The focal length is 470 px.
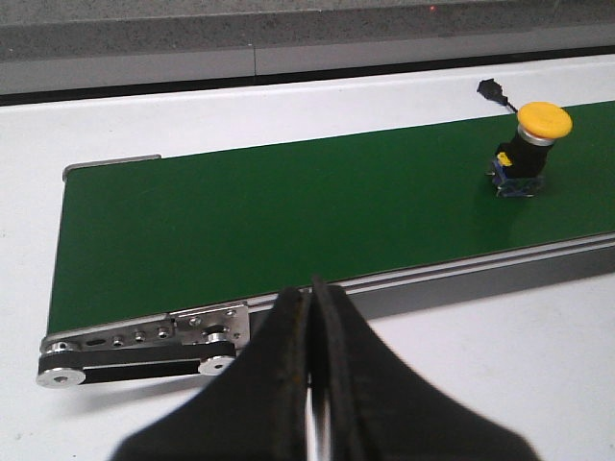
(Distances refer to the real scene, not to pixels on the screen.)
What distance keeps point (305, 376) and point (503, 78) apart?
0.624 metres

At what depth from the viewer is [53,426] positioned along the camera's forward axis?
330mm

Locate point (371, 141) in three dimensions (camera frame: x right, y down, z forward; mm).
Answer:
(58, -62, 431)

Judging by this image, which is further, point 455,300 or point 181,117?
point 181,117

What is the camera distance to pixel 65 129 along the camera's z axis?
0.521 m

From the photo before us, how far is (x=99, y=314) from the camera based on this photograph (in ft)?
1.020

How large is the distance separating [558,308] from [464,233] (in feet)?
0.395

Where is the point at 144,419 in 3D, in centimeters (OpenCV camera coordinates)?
(-11.6, 14.9, 33.6)

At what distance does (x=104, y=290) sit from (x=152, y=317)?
4.1cm

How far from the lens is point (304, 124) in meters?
0.545

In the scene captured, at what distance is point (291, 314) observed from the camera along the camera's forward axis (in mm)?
99

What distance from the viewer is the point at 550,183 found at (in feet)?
1.320

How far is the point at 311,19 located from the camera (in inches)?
20.97

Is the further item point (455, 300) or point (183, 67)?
point (183, 67)

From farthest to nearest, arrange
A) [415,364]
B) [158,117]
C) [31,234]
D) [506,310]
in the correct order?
[158,117], [31,234], [506,310], [415,364]

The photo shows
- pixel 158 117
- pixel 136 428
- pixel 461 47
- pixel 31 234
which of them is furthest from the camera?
pixel 461 47

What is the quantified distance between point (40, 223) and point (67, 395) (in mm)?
172

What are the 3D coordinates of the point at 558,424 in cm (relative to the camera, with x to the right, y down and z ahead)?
(18.1, 15.6, 34.4)

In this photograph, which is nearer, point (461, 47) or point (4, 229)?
point (4, 229)

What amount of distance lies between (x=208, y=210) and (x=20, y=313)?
174 mm

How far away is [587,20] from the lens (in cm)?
62.1

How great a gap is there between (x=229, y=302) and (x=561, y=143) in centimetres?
33.1

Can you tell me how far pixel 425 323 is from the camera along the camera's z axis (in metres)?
0.392
